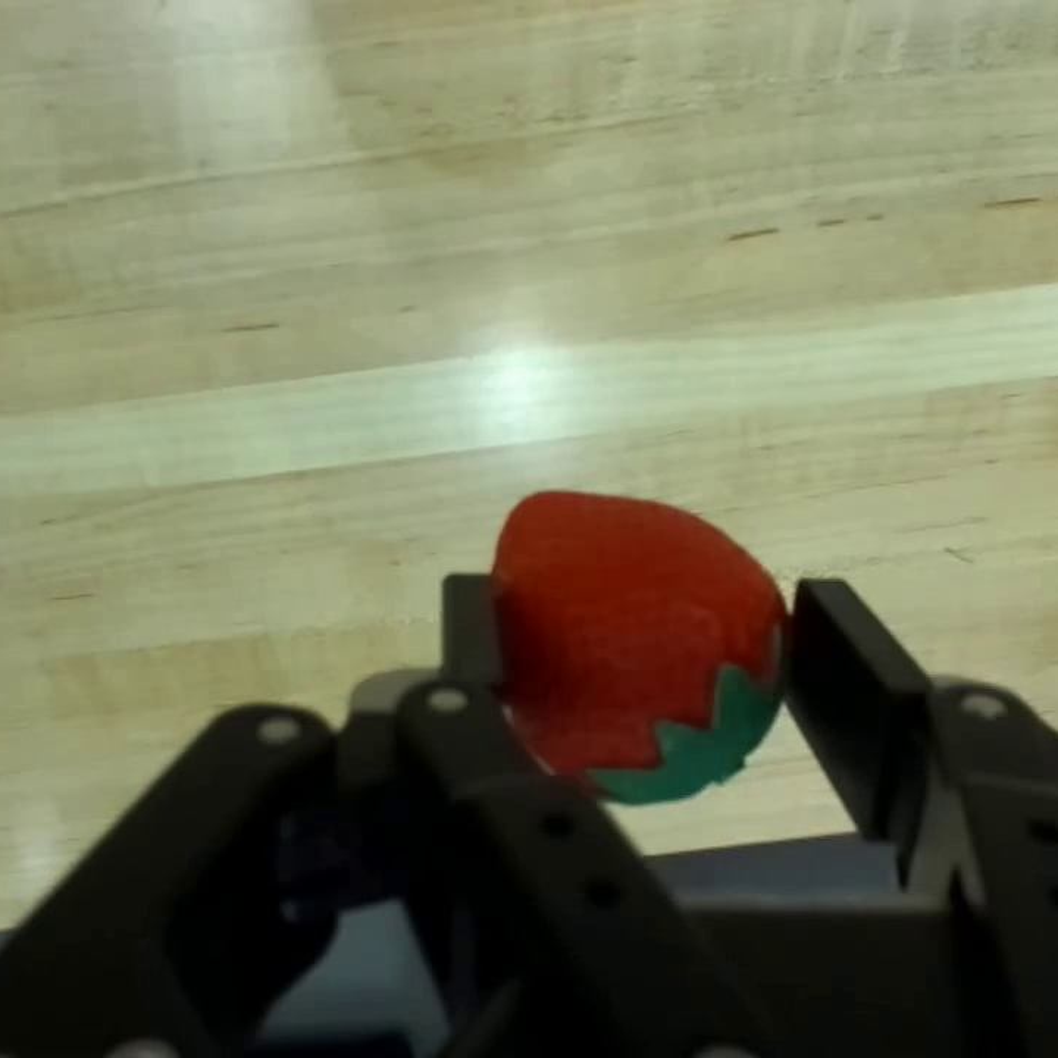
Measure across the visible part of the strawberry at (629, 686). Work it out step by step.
Actual size ≈ 4.4 cm
Edge pixels: (618, 803), (648, 502)
Size in pixels = √((648 - 618)² + (803 - 502)²) = 302 px
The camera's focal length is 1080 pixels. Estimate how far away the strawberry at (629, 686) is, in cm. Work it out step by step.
Depth = focal length × actual size / size in pixels = 1080 × 4.4 / 302 = 15.7 cm
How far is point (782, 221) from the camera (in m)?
0.25
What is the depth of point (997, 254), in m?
0.26
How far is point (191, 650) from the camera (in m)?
0.32
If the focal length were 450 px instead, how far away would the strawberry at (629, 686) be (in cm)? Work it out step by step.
Depth = focal length × actual size / size in pixels = 450 × 4.4 / 302 = 6.6 cm
